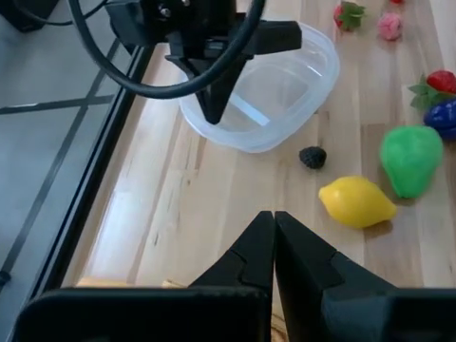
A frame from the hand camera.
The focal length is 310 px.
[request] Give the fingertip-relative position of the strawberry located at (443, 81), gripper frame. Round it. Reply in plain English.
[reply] The TCP reaches the strawberry located at (443, 81) after a tool-frame translation of 7in to the right, 2in up and 8in forward.
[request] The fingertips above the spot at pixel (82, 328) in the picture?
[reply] Yes.
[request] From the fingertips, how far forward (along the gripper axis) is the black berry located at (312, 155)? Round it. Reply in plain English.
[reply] Along the tool axis, the black berry located at (312, 155) sits beyond the tool tip by 8in.
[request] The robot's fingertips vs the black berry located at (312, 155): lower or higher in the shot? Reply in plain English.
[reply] In the shot, the robot's fingertips appear lower than the black berry located at (312, 155).
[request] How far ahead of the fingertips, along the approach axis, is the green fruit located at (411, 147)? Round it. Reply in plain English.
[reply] The axial distance from the jaws to the green fruit located at (411, 147) is 6in.
